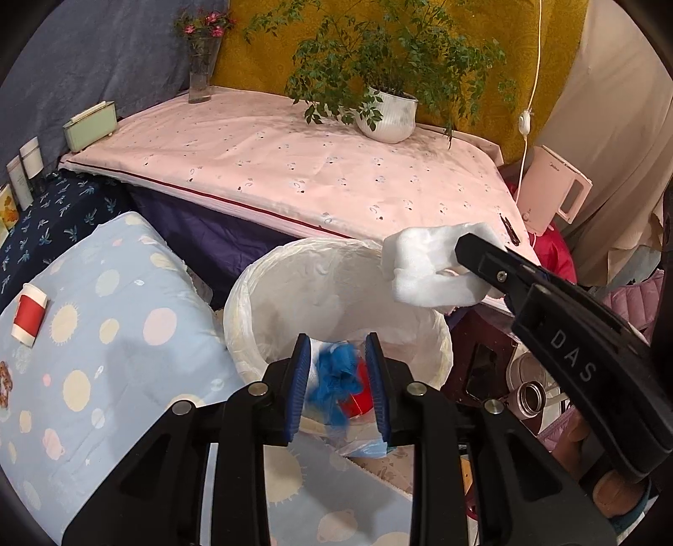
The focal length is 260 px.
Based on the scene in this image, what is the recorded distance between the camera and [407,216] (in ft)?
1.28

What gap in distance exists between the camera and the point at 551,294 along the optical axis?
65 millimetres

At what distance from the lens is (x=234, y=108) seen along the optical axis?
67.7 cm

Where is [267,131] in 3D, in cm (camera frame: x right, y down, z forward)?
(-16.9, -34.2, 54.5)

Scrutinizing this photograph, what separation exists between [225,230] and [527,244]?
71.6 cm

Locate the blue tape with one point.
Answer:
[339,374]

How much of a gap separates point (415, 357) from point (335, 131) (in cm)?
57.1

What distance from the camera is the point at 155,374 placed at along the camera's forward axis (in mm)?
204

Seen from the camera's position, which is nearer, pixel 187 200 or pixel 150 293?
pixel 150 293

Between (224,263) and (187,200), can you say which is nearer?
(187,200)

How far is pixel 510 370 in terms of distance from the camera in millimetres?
553

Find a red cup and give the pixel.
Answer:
[28,309]

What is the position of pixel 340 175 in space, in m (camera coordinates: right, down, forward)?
(0.006, -0.175, 0.444)

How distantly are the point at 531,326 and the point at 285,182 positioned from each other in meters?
0.39

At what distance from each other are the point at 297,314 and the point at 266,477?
270 mm

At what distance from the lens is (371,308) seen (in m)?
0.41

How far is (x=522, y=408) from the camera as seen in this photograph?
1.327 ft

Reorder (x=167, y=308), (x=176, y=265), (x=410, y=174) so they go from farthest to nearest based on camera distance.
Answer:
(x=410, y=174) > (x=176, y=265) > (x=167, y=308)

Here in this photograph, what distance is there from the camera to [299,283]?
1.240 ft

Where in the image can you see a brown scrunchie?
(3,384)

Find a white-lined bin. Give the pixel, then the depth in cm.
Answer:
[248,294], 27.2 cm
